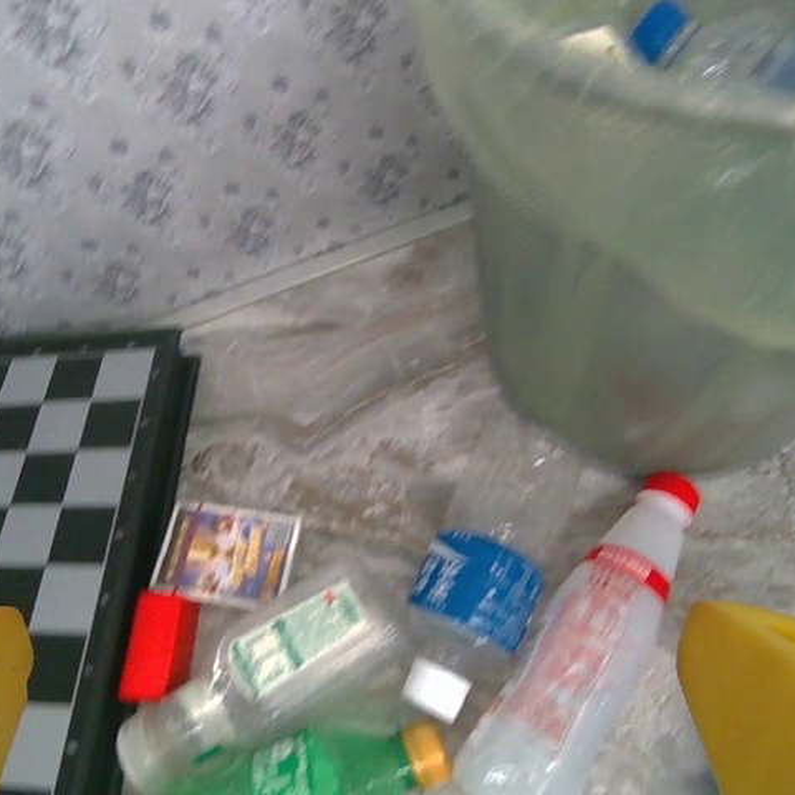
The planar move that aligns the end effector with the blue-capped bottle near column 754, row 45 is 22.9 cm right and 9.5 cm up.
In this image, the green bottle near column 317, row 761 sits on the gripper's left.
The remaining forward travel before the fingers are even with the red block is 22.1 cm.
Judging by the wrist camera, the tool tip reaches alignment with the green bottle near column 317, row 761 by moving down.
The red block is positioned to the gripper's left.
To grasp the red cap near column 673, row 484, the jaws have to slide right.
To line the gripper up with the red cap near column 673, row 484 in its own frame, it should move 18.4 cm right and 13.0 cm down.
